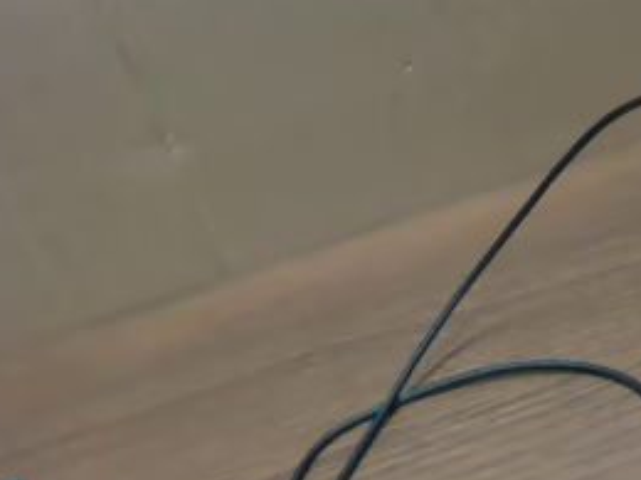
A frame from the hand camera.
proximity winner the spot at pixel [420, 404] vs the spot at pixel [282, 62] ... The spot at pixel [420, 404]
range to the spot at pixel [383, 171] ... 62.8 cm
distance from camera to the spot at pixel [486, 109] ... 60.0 cm
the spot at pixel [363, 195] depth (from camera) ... 63.7 cm
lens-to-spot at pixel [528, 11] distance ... 56.7 cm
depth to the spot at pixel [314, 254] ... 64.3 cm
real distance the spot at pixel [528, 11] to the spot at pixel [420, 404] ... 30.9 cm
